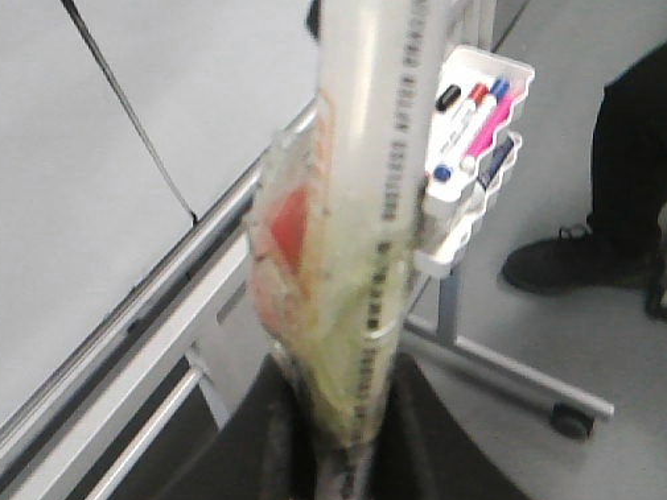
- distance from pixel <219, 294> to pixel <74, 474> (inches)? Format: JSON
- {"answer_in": 4.9}
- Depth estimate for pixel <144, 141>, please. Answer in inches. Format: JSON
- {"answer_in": 12.1}
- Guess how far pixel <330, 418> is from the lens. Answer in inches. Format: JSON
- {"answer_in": 3.7}
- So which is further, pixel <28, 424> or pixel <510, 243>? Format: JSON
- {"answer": "pixel <510, 243>"}
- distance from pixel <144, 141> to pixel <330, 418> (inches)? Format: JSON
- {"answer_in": 9.6}
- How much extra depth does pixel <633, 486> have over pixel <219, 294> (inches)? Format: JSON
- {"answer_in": 27.4}
